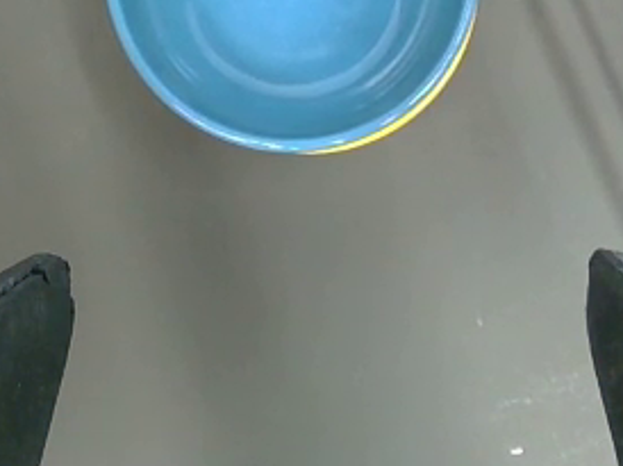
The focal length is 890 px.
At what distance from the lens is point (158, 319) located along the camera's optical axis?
0.364 metres

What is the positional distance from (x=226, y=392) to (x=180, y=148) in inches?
3.91

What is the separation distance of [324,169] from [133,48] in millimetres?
104

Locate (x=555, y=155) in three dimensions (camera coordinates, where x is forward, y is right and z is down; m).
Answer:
(0.336, 0.093, -0.030)

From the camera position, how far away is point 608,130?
13.08 inches

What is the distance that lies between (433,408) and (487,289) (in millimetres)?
50

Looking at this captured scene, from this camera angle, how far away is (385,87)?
0.954ft

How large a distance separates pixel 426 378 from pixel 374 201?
0.071 metres

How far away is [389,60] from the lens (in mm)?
298

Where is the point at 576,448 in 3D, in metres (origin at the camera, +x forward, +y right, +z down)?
(0.335, 0.098, 0.080)

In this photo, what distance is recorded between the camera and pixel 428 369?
0.345m

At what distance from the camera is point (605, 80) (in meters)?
0.332

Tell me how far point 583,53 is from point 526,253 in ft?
0.260

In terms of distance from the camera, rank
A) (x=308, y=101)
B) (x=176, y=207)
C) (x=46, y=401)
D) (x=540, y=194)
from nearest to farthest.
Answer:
(x=46, y=401), (x=308, y=101), (x=540, y=194), (x=176, y=207)

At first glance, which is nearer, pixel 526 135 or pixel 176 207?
pixel 526 135

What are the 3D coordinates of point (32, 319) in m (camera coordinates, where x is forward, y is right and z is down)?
(0.133, -0.041, 0.013)

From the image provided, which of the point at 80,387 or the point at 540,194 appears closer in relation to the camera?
the point at 540,194

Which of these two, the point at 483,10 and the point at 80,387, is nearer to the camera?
the point at 483,10

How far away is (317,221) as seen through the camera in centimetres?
35.2

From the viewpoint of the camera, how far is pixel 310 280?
1.158ft

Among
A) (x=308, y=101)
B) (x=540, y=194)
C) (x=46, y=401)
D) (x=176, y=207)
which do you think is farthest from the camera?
(x=176, y=207)

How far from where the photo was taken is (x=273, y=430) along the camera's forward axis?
356 mm

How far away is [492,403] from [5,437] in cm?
24.6
